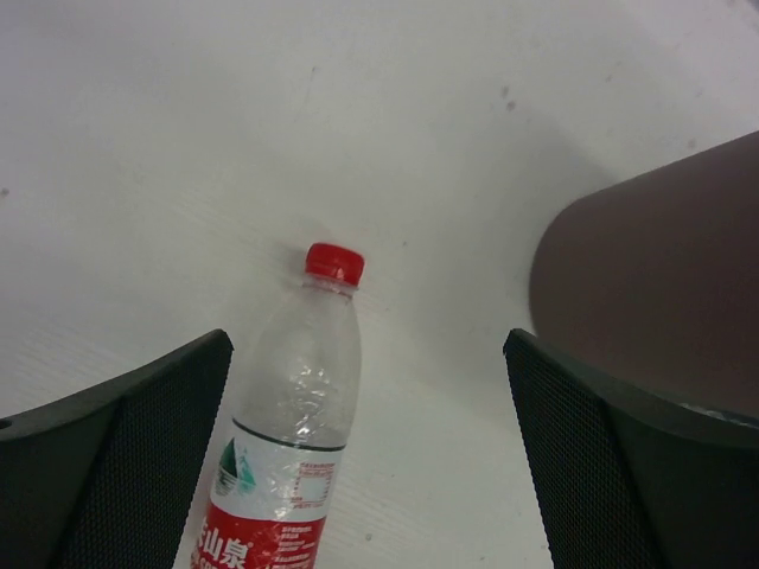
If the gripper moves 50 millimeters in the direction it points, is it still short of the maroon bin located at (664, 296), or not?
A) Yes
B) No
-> A)
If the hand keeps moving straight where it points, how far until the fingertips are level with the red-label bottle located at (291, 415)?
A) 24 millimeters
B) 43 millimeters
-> A)
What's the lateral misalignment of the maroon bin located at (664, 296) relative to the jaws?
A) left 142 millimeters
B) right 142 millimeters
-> B)
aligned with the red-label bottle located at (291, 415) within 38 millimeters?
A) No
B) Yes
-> A)
